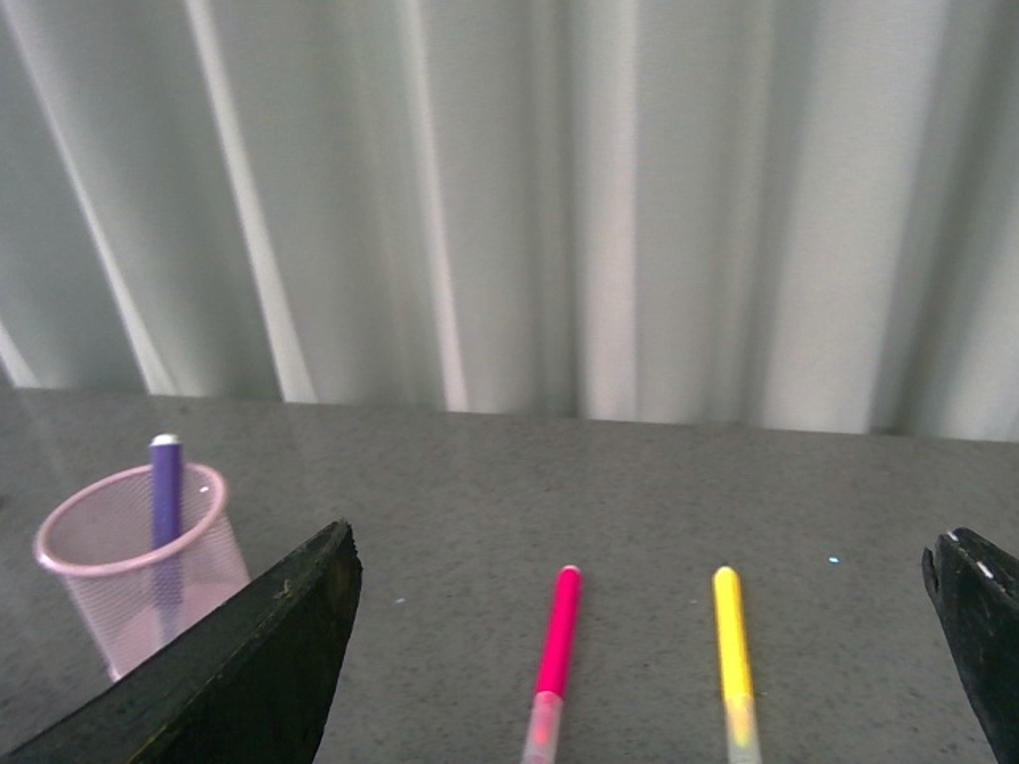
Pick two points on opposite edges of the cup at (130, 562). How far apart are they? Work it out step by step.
Real size ≈ 8.5 cm
Edge pixels: (74, 602), (228, 494)
Apparent size = √((228 - 74)² + (602 - 494)²) = 188 px
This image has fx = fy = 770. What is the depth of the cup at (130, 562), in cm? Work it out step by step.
Depth = focal length × real size / apparent size = 770 × 8.5 / 188 = 34.8 cm
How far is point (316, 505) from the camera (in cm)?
54.5
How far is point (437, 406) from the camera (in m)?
0.688
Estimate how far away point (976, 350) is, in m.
0.584
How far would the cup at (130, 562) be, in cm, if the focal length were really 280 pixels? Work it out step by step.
Depth = focal length × real size / apparent size = 280 × 8.5 / 188 = 12.7 cm
